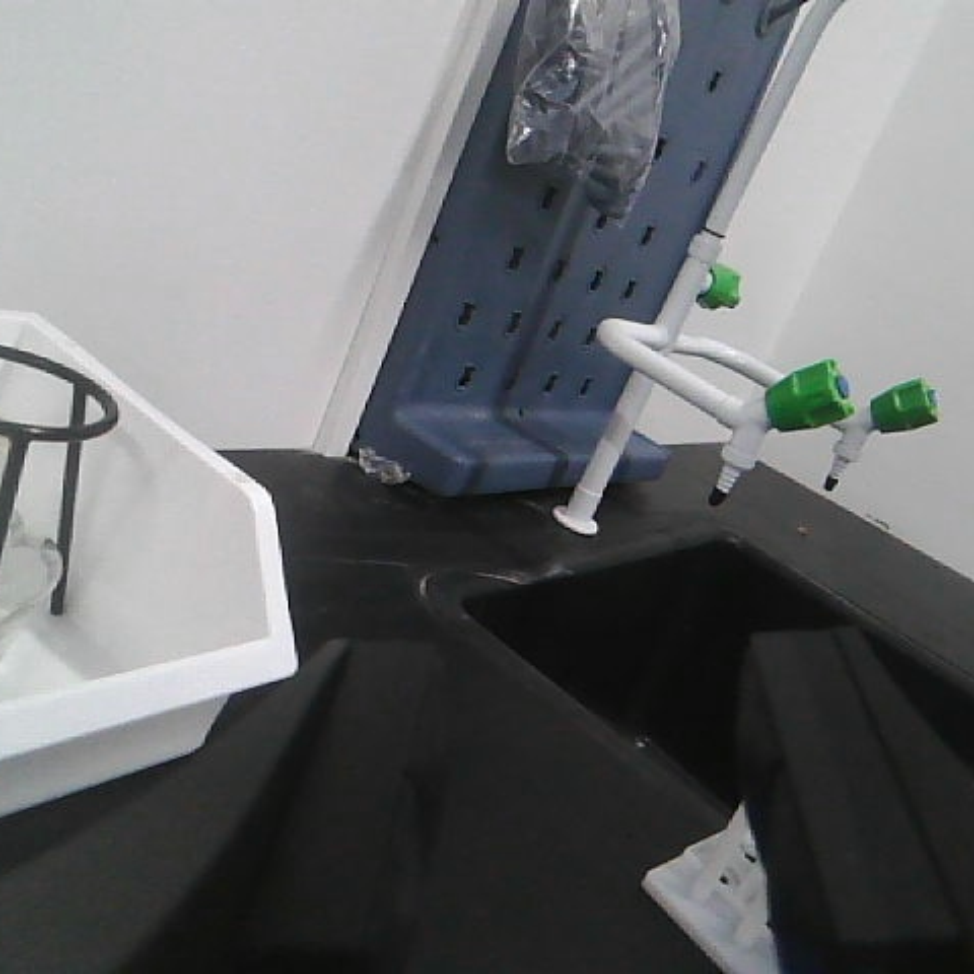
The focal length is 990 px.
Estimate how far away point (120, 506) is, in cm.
43.6
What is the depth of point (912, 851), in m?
0.080
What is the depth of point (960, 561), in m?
1.378
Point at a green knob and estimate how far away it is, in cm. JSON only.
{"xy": [810, 400], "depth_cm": 65.2}
